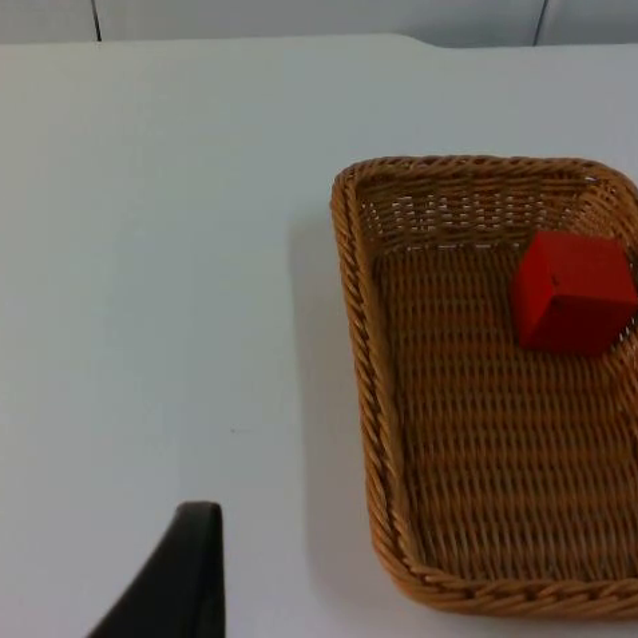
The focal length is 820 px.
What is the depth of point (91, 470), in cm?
45.5
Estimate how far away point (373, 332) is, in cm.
43.8
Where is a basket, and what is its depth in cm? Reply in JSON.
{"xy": [496, 385], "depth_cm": 47.9}
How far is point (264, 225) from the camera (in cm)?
58.6
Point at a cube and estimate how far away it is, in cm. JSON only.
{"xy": [574, 292], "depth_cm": 45.6}
